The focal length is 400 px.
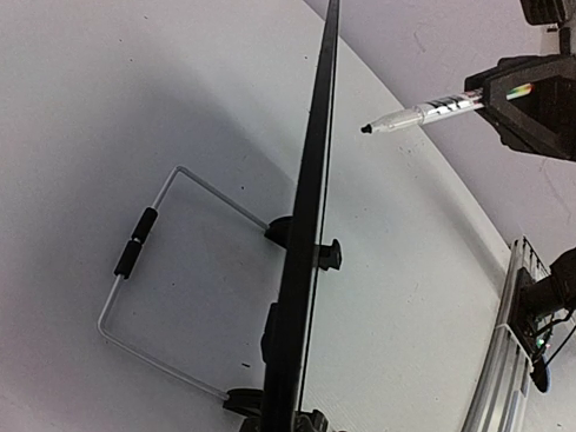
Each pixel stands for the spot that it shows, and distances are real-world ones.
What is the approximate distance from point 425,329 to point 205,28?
465 mm

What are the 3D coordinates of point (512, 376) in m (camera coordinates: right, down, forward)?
(0.309, 0.216, 0.460)

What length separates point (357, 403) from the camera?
30.9 cm

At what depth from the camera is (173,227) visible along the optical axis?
0.299 metres

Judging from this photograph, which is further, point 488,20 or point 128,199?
point 488,20

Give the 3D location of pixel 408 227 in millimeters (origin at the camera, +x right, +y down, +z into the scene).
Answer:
(157, 15, 509)

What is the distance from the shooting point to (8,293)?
0.652 feet

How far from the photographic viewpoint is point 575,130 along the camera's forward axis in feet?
0.663

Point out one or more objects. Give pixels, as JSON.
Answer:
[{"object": "wire stand", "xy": [134, 241]}]

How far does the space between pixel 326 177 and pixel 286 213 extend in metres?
0.073

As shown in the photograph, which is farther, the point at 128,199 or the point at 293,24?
the point at 293,24

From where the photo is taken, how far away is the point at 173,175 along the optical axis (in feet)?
1.068

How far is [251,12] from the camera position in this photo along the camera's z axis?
1.976 feet

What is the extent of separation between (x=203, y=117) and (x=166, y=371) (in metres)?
0.250

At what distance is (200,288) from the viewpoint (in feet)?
0.937

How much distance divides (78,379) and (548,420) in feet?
2.111

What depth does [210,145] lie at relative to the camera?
0.373m

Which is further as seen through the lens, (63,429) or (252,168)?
(252,168)
